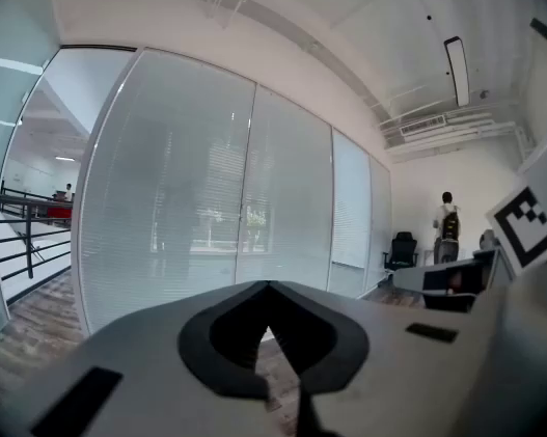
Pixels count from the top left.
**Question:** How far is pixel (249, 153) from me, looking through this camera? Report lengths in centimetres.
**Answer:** Roughly 142.1 centimetres

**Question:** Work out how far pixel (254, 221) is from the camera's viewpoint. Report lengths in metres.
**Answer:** Roughly 1.460 metres

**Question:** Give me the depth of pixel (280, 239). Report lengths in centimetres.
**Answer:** Roughly 162.0 centimetres

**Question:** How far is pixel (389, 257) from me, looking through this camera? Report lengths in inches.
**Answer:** Roughly 125.2 inches

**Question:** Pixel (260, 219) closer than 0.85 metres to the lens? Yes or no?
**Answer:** No

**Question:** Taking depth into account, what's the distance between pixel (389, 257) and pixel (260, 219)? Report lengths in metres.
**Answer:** Roughly 3.418 metres

